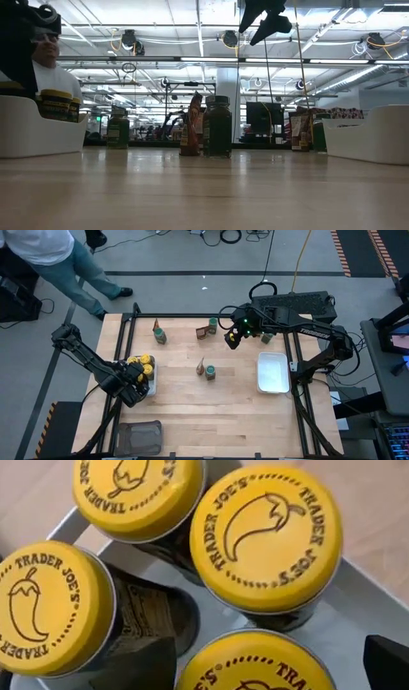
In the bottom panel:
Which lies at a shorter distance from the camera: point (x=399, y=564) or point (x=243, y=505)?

point (x=243, y=505)

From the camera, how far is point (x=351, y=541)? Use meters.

~0.203m

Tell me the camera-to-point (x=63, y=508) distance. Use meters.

~0.263m

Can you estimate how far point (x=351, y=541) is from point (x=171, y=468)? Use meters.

~0.136m

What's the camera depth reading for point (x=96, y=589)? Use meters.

~0.117m

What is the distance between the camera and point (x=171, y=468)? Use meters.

~0.114m

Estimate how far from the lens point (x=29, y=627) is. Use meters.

~0.119m

